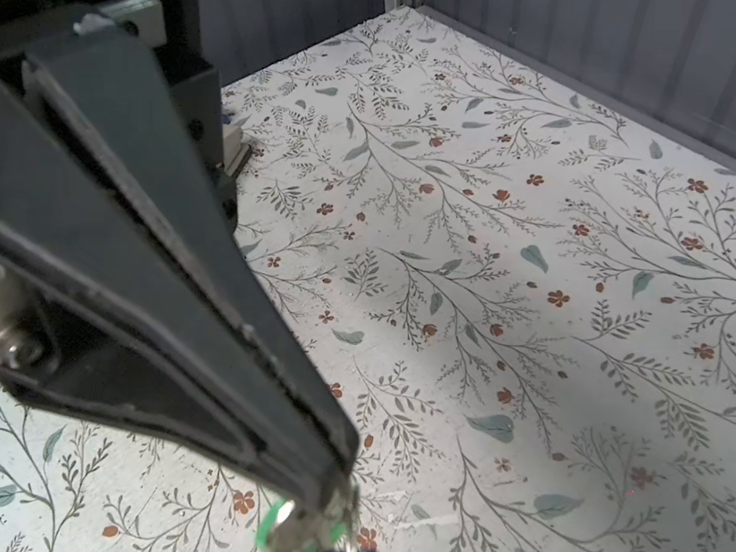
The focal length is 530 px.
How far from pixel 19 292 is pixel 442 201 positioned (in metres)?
0.460

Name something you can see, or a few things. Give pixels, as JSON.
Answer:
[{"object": "green-tagged key", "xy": [287, 544]}]

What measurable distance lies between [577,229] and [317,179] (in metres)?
0.265

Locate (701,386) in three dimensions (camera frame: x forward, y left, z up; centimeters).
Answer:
(38.5, -23.8, -7.4)

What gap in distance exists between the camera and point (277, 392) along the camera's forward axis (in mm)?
78

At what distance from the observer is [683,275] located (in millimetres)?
447

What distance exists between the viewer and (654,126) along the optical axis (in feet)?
1.893

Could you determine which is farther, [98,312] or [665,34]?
[665,34]

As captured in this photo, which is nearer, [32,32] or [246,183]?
[32,32]

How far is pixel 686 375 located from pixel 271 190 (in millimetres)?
408

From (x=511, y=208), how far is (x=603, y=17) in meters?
0.269

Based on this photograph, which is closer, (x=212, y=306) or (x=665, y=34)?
(x=212, y=306)

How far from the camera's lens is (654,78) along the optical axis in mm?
594

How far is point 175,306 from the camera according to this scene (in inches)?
3.03

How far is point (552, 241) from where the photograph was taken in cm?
48.3

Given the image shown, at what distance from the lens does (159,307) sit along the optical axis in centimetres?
7.6

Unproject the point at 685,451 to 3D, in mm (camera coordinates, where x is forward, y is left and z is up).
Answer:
(357, -210, -109)

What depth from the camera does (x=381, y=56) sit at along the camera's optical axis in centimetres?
72.5
